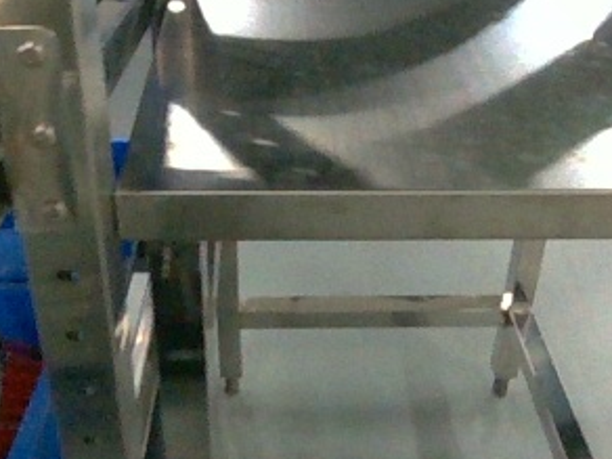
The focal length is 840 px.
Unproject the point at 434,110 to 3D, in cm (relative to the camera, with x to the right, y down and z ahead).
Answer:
(9.8, -9.2, 64.5)

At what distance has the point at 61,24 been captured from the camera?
16.57 inches

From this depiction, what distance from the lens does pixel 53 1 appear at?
413mm

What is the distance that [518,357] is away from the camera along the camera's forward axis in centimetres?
146.8

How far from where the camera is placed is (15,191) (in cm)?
47.0

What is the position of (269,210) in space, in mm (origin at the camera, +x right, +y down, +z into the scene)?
(-24, -12, 539)

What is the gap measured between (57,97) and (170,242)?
0.138m

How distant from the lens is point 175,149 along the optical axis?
1.892 feet

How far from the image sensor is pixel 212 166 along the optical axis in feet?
1.845

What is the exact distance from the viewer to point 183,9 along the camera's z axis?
2.695 ft

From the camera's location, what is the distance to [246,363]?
1546mm

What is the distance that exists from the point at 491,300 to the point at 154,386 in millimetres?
872

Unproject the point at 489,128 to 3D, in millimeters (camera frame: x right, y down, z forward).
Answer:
(134, -74, 622)

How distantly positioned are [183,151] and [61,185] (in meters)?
0.118

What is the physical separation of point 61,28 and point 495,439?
1174 millimetres

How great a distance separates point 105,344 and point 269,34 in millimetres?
351

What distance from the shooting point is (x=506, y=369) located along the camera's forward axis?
149.3cm
